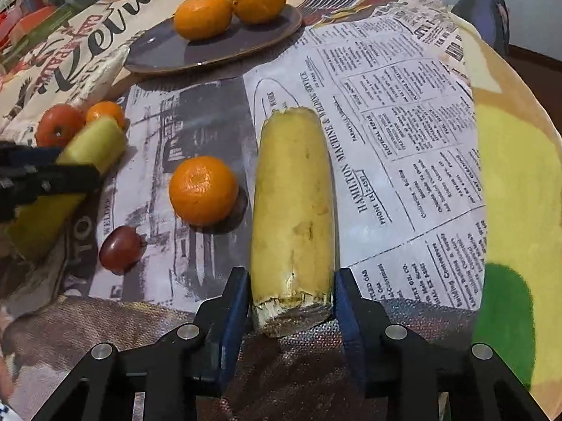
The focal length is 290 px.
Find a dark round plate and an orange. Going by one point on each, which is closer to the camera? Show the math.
Dark round plate: pixel (159, 50), depth ≈ 26.8 cm
Orange: pixel (204, 186), depth ≈ 14.0 cm
Depths: 14.0 < 26.8
Closer to the camera: orange
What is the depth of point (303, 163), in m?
0.129
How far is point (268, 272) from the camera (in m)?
0.105
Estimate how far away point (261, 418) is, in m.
0.101
